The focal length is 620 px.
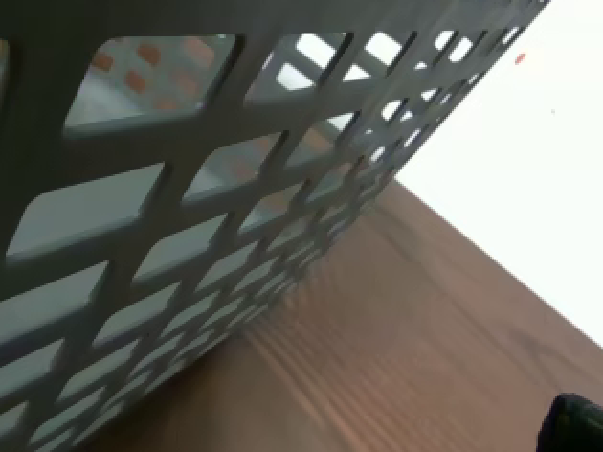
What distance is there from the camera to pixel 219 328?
28.1 cm

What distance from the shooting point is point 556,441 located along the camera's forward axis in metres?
0.10

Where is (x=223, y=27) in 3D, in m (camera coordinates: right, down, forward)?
(-0.012, -0.029, 0.090)

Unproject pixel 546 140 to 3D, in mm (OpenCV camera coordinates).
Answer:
(225, -79, 597)

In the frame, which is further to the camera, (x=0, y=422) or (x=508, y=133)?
(x=508, y=133)

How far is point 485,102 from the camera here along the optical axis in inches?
24.20

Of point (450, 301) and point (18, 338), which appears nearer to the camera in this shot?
point (18, 338)

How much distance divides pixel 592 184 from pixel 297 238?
42.6 cm

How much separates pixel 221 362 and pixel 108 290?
0.22 m

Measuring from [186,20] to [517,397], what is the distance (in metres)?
0.45

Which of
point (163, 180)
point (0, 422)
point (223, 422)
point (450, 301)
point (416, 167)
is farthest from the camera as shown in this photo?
point (416, 167)

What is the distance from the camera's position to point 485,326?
0.53 metres

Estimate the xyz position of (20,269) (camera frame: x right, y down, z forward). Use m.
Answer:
(-0.044, 0.007, 0.094)

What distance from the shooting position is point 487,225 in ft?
2.12

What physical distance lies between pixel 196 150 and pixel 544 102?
0.54 m

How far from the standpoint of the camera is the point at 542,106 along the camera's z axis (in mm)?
592

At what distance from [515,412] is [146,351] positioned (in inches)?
13.18

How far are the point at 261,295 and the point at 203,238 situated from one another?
5.13 inches

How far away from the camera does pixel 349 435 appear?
35.3 centimetres

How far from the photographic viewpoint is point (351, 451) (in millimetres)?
345

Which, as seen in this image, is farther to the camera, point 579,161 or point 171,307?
point 579,161

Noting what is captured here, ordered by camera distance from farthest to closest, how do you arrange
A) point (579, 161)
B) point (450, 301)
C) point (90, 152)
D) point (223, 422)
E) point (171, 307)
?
point (579, 161) → point (450, 301) → point (223, 422) → point (171, 307) → point (90, 152)

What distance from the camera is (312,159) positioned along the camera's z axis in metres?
0.18
